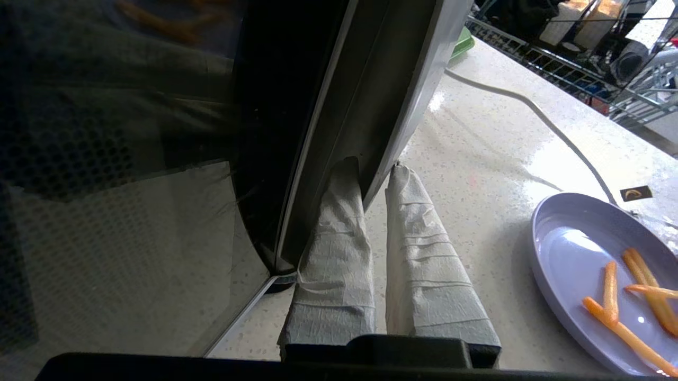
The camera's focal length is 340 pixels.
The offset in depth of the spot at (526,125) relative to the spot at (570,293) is 150 millimeters.
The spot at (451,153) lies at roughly 392 millimeters from the camera.
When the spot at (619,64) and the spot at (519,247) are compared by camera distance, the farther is the spot at (619,64).
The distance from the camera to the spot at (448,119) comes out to 428 millimeters.
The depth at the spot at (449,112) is 435 millimeters.
